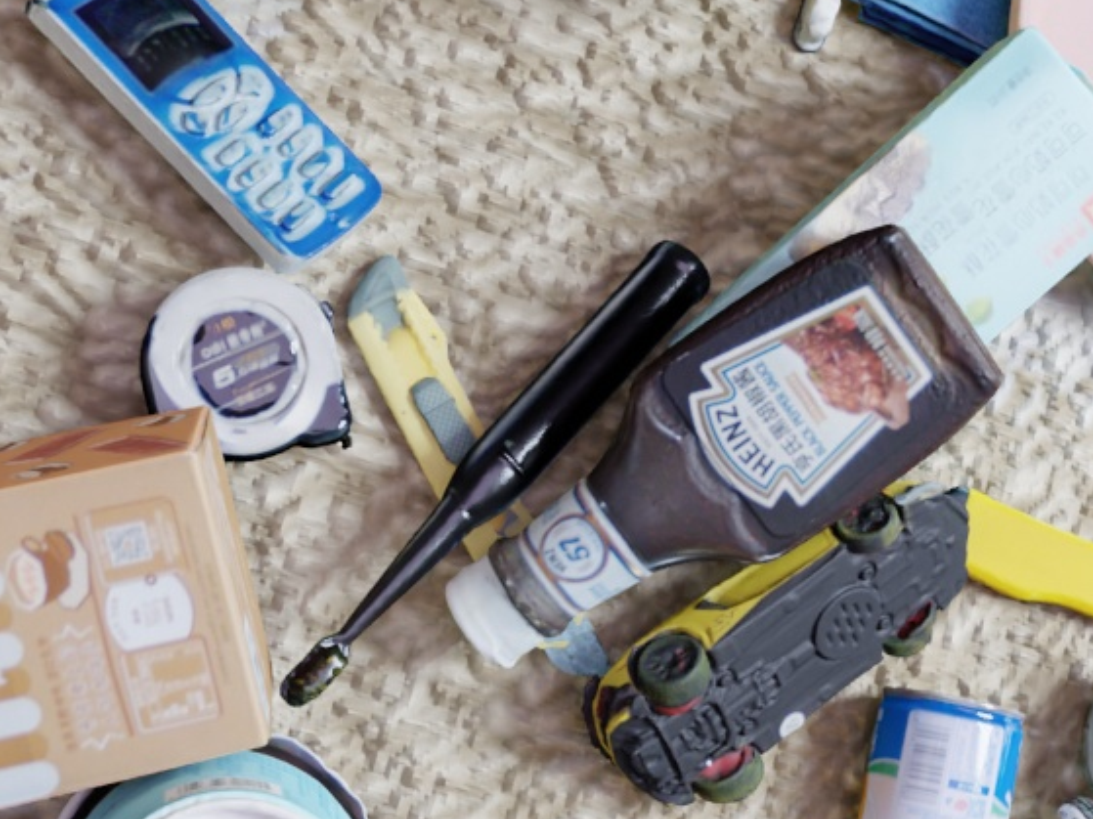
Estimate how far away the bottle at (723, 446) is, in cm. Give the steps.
Edges: (457, 628), (954, 299)
True span ≈ 19.9 cm
Apparent span = √((954 − 457)² + (628 − 299)²) = 596 px
Focal length ≈ 1790 px
Depth = focal length × true span ÷ apparent span = 1790 × 19.9 ÷ 596 = 59.8 cm
